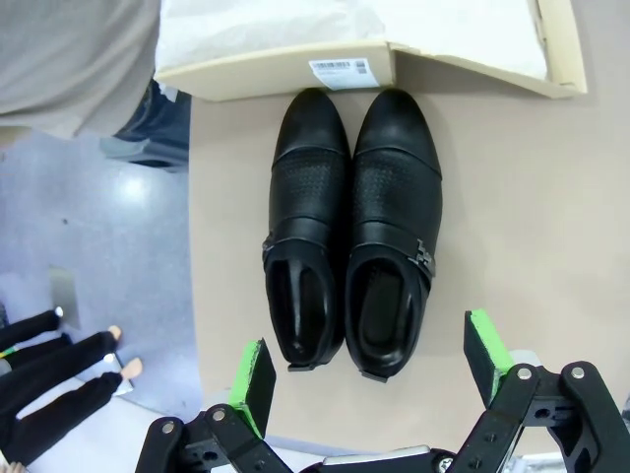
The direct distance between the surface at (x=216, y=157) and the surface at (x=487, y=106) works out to 31.0 cm.
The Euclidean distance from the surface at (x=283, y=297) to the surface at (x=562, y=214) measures 30.3 cm.
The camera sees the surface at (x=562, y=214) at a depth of 31.8 cm.
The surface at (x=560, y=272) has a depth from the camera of 32.7 cm.
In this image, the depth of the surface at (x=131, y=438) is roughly 168.6 cm.
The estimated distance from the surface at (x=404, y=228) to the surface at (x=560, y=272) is 19.6 cm.
